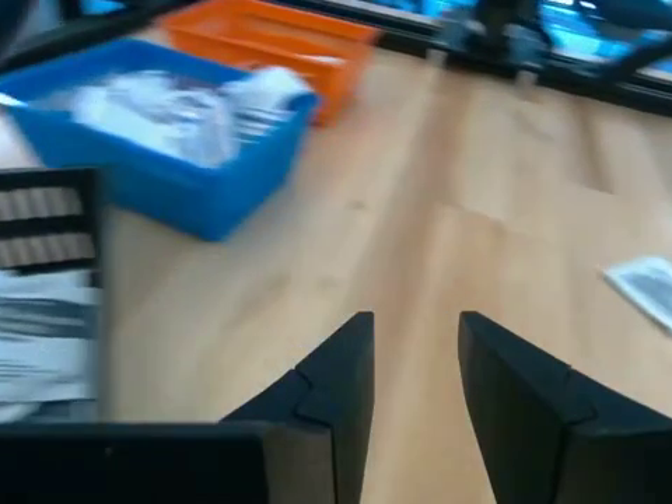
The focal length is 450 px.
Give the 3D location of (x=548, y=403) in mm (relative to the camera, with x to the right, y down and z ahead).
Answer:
(30, 21, 61)

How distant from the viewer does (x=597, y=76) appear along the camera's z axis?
0.512m

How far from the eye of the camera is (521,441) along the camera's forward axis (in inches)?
2.72

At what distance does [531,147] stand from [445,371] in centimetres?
28.0

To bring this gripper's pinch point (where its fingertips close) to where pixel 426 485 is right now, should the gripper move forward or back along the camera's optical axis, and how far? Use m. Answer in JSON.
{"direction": "forward", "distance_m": 0.072}

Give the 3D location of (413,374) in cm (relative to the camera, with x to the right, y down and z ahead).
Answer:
(3.8, 6.0, 21.9)

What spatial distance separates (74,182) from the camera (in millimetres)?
227

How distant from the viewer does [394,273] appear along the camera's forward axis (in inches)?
10.64

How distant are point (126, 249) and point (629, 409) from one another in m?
0.263

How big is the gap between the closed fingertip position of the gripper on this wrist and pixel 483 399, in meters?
0.025

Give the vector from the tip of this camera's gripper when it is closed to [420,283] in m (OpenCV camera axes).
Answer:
(0.030, -0.002, 0.158)

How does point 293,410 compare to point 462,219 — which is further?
point 462,219

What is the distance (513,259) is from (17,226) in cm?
27.5

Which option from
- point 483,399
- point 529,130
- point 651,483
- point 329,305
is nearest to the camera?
point 651,483

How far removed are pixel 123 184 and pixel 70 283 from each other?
0.248 feet

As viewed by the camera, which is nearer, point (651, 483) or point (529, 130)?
point (651, 483)

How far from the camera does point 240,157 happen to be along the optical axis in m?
0.246

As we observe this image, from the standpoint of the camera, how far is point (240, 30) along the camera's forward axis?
47.0 centimetres

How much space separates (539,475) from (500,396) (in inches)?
0.61

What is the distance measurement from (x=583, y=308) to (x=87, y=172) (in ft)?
0.913

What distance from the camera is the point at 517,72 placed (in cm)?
52.9

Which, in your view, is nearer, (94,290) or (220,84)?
(94,290)

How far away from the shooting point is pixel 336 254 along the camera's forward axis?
27.9cm

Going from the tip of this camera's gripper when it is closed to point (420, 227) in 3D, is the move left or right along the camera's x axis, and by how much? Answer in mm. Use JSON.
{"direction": "right", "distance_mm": 38}

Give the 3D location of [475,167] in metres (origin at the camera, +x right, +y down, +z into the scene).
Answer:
(0.118, -0.071, 0.374)

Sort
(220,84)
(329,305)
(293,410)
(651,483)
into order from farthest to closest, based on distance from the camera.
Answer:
(220,84) → (329,305) → (293,410) → (651,483)

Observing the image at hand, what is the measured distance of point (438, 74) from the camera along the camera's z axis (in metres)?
0.528
